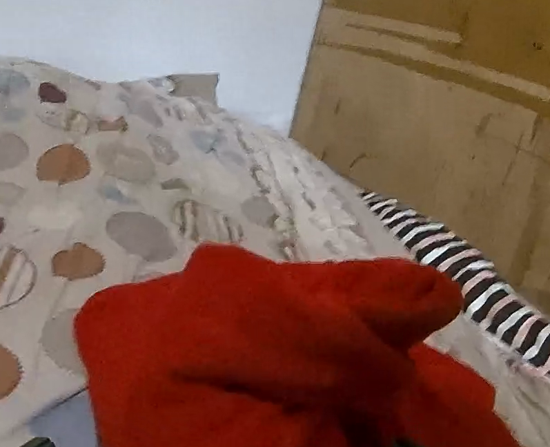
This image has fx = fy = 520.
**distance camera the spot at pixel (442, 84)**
114.3 cm

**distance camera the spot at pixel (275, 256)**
54.3 cm

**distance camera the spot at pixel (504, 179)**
98.2 cm

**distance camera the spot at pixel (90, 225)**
44.9 cm

